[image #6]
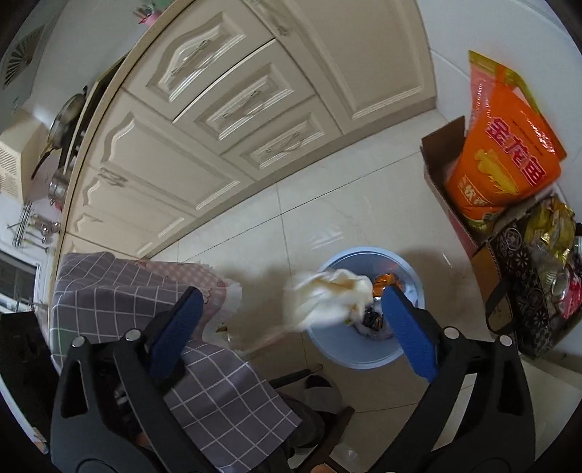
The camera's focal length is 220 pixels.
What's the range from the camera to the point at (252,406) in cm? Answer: I'd say 22.4 centimetres.
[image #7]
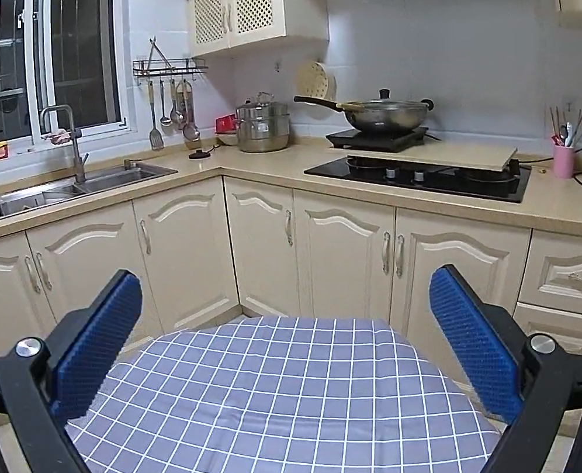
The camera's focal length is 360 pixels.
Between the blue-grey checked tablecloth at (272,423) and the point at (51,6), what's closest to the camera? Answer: I'd say the blue-grey checked tablecloth at (272,423).
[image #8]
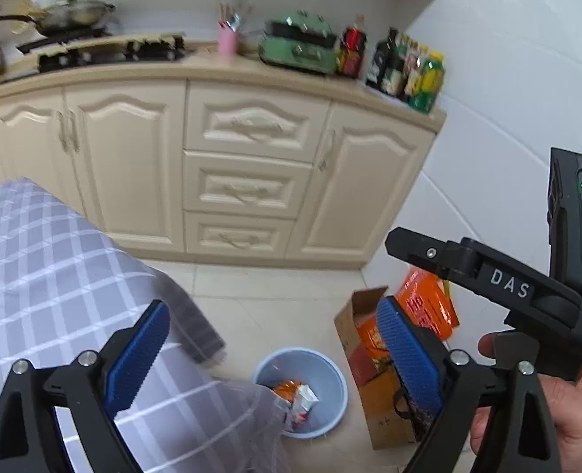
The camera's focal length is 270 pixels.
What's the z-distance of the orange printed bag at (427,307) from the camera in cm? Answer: It's roughly 78.0 centimetres from the lens.
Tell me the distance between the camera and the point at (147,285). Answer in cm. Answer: Around 21.0 centimetres.
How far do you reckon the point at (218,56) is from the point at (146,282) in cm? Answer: Best guess: 91.1 centimetres.
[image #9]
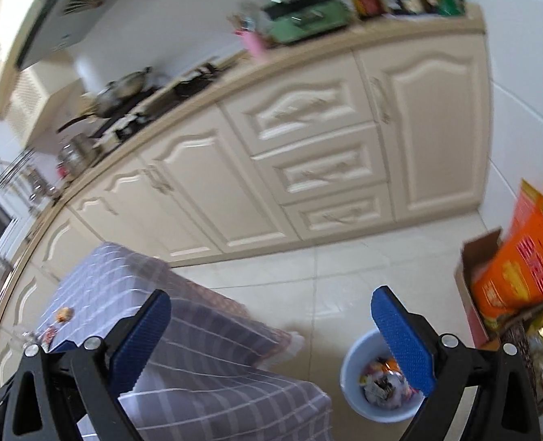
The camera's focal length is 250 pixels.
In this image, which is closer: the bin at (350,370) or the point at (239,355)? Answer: The point at (239,355), it seems.
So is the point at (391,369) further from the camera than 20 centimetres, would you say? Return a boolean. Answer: true
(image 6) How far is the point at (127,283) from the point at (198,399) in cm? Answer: Around 28.7 centimetres, point to point.
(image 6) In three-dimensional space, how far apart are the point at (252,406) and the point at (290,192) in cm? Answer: 80.8 centimetres
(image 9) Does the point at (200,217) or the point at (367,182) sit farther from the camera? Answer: The more distant is the point at (200,217).
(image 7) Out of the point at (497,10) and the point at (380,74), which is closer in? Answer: The point at (497,10) sits closer.
